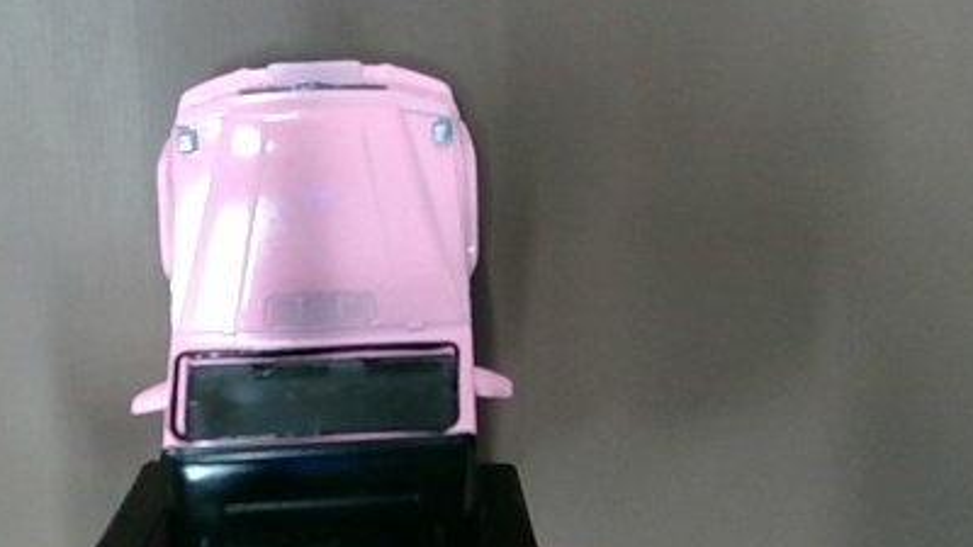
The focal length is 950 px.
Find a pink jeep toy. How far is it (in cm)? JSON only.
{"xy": [317, 181], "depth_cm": 14.1}
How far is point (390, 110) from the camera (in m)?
0.14
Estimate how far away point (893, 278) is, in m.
0.17
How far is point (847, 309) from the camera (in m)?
0.17
